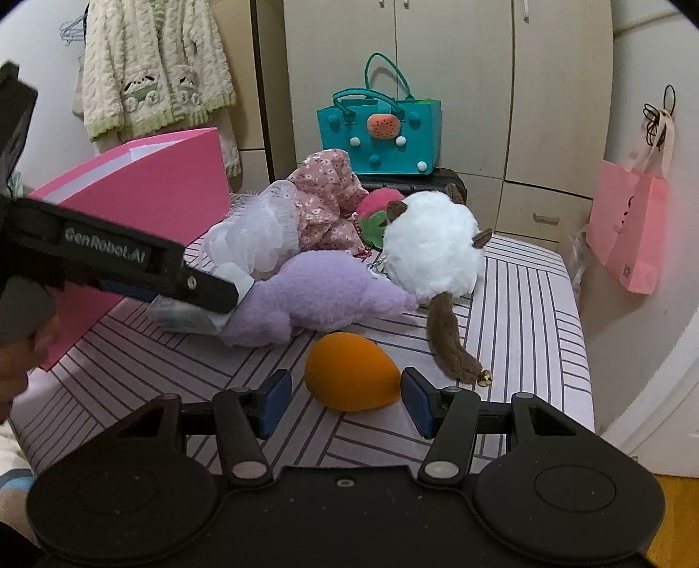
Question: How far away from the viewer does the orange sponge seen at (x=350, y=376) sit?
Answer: 15 cm

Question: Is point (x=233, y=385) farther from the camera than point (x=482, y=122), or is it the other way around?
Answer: point (x=482, y=122)

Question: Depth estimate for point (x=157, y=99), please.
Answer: 72 cm

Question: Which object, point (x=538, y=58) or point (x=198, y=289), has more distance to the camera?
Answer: point (x=538, y=58)

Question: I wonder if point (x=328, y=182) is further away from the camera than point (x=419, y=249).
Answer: yep

